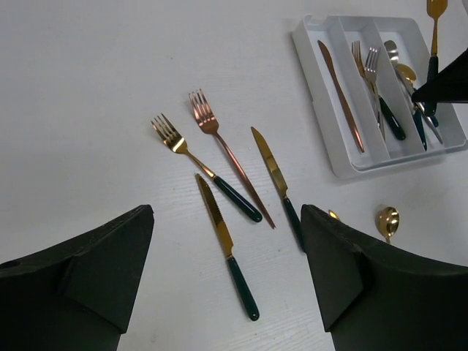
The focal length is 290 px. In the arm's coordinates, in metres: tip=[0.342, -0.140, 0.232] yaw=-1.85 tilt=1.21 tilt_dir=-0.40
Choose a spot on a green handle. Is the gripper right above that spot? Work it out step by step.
Green handle: at (249, 303)
Spot straight below the gripper: (178, 243)
Gap right in the picture ≈ 0.090 m
Gap up in the picture ≈ -0.072 m
Picture right, in the arm's axes = (cos(yaw), sin(yaw)) = (cos(-1.85), sin(-1.85)) = (-0.276, -0.961)
Picture up, in the arm's axes = (-sin(yaw), cos(yaw)) = (0.961, -0.276)
Move = gap right · picture right + gap up · picture up = 0.090 · (-0.276, -0.961) + (-0.072) · (0.961, -0.276) = (-0.094, -0.067) m
Goal = tip + move = (0.342, -0.140) + (-0.094, -0.067) = (0.248, -0.207) m
Length of the move = √((-0.094)² + (-0.067)²) = 0.115 m
Lined up (within 0.02 m)? 0.115 ≥ 0.02, so no
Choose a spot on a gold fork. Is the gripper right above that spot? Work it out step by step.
Gold fork: at (172, 139)
Spot straight below the gripper: (178, 243)
Gap right in the picture ≈ -0.015 m
Gap up in the picture ≈ 0.133 m
Picture right, in the arm's axes = (cos(yaw), sin(yaw)) = (cos(-1.85), sin(-1.85)) = (-0.276, -0.961)
Picture up, in the arm's axes = (-sin(yaw), cos(yaw)) = (0.961, -0.276)
Move = gap right · picture right + gap up · picture up = -0.015 · (-0.276, -0.961) + 0.133 · (0.961, -0.276) = (0.132, -0.022) m
Goal = tip + move = (0.342, -0.140) + (0.132, -0.022) = (0.474, -0.162) m
Length of the move = √(0.132² + (-0.022)²) = 0.134 m
Lined up (within 0.02 m)? 0.134 ≥ 0.02, so no
